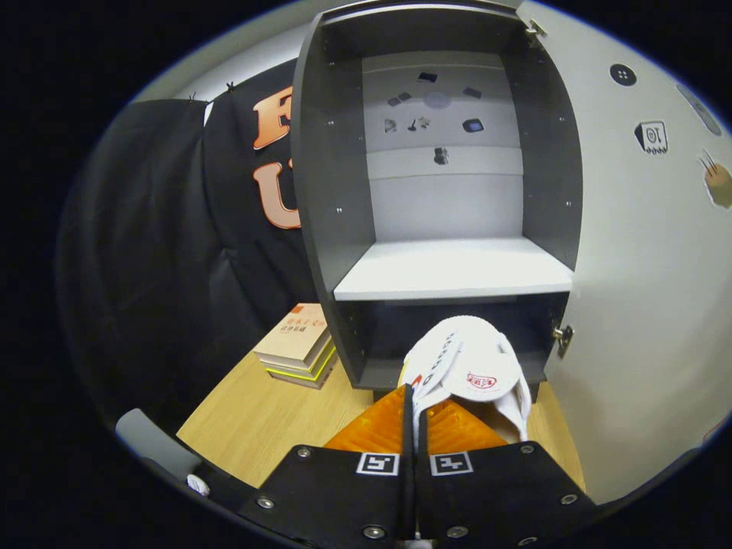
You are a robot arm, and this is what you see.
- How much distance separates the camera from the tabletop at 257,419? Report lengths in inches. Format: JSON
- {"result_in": 17.4}
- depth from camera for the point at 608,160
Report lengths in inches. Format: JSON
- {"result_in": 4.9}
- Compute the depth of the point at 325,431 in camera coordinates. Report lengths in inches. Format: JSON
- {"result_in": 15.6}
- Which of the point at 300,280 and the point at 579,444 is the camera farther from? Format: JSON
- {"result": "point at 300,280"}
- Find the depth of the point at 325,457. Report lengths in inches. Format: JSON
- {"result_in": 2.5}
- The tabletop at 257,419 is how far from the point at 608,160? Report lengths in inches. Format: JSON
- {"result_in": 30.2}
